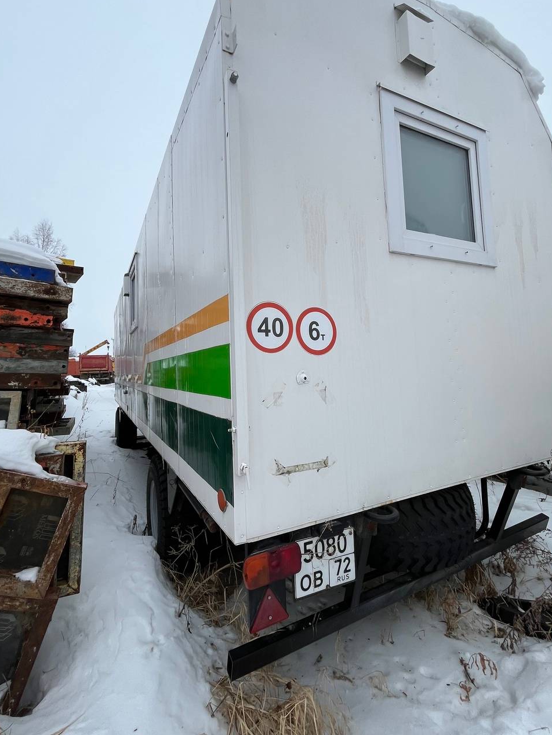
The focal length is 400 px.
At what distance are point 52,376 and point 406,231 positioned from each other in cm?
246

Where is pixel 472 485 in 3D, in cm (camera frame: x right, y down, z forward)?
(249, 148, 529)

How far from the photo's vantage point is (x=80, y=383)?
6.66 m

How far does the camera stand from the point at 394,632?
2.60 meters

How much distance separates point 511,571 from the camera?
311 centimetres

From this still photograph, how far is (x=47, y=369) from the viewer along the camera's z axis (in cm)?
274

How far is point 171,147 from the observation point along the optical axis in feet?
9.36

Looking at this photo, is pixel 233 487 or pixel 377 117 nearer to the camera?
pixel 233 487

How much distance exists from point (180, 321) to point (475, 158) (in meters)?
2.05

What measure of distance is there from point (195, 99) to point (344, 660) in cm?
328

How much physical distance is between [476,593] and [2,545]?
288 cm

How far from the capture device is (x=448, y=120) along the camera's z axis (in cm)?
224

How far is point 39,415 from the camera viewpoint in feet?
10.5

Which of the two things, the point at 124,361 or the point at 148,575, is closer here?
the point at 148,575

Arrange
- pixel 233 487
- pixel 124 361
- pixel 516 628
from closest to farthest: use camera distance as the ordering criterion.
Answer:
pixel 233 487, pixel 516 628, pixel 124 361

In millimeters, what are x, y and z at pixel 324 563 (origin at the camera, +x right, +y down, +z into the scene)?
(208, 860, 1835)

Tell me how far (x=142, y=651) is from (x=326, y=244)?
2.17 meters

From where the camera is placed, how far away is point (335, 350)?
71.3 inches

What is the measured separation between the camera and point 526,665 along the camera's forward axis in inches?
87.8

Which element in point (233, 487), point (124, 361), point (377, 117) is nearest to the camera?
point (233, 487)

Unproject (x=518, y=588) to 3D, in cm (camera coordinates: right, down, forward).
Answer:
(173, 157, 303)

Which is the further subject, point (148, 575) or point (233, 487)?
point (148, 575)

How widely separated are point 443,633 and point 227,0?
348 centimetres
